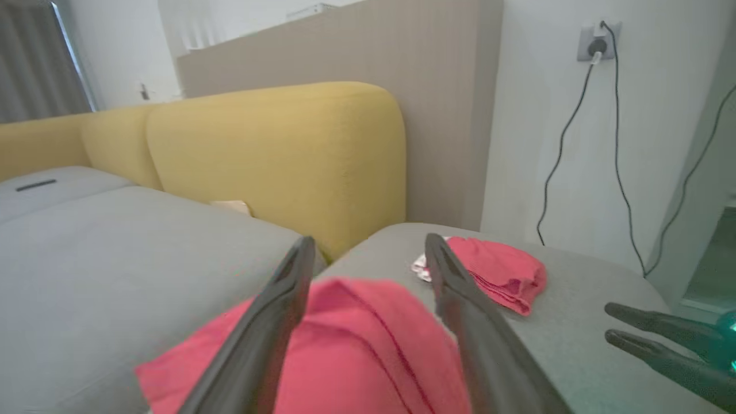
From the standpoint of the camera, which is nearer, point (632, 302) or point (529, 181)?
point (632, 302)

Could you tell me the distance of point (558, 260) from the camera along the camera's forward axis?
474 millimetres

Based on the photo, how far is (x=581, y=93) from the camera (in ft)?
2.484

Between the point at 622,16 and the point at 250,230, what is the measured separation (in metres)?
1.070

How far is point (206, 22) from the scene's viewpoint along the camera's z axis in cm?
144.6

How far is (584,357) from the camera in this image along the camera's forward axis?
0.297 meters

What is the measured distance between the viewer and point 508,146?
91.6 cm

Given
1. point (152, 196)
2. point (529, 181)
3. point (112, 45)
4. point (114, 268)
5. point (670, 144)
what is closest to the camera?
point (114, 268)

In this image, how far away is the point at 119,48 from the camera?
1712mm

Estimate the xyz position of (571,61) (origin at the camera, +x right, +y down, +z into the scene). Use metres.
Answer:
(0.557, -0.435, 0.744)

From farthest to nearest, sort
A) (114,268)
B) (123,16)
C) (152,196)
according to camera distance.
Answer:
(123,16), (152,196), (114,268)

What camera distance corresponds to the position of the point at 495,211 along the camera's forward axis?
102.3cm

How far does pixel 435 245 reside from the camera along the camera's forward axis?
0.096 metres

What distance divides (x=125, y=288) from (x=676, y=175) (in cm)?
128.7

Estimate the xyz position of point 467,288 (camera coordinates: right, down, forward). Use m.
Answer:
(0.027, 0.019, 0.076)

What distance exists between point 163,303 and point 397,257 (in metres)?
0.403

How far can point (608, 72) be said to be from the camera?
70.7 cm

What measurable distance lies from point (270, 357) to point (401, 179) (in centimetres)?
78.0

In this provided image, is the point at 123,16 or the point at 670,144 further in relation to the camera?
the point at 123,16

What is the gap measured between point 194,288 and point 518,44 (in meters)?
1.030

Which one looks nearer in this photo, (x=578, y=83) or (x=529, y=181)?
(x=578, y=83)

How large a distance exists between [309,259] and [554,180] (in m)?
0.984

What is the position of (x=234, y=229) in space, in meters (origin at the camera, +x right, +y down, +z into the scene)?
(-0.339, 0.024, 0.709)
